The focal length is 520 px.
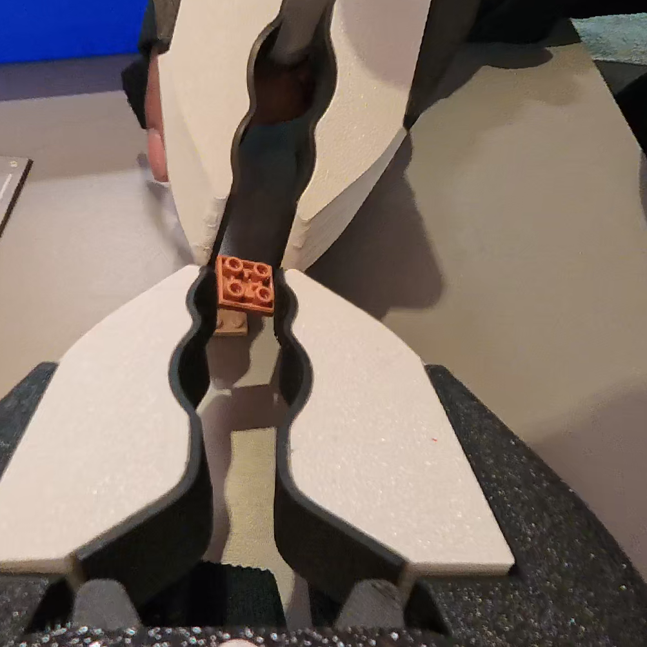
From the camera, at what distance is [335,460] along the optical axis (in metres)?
0.076

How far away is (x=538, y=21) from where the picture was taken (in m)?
0.319

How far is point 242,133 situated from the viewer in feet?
0.442

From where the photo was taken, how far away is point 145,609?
0.139 meters

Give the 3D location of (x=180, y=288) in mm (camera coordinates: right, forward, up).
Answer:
(-32, 111, 8)

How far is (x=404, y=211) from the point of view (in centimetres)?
24.1

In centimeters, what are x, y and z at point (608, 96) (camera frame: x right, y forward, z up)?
(15.0, 31.0, 12.4)

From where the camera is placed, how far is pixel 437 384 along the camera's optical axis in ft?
0.307

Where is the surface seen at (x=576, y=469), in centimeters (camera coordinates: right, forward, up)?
(8.1, 18.9, -4.9)

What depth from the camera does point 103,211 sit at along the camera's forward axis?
213mm

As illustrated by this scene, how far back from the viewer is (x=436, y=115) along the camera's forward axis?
28.1 centimetres

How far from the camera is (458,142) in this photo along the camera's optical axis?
0.272 metres
